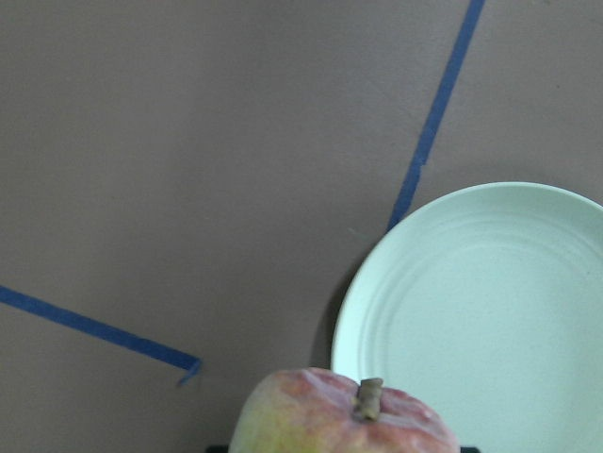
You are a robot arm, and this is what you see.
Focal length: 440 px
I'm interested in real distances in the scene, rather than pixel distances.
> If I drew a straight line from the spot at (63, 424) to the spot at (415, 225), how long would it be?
approx. 25.9 cm
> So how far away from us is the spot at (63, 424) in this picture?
approx. 27.9 cm
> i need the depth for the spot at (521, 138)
approx. 30.5 cm
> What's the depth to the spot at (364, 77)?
approx. 30.4 cm
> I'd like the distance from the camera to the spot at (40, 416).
approx. 27.9 cm
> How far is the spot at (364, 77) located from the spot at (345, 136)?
approx. 4.4 cm
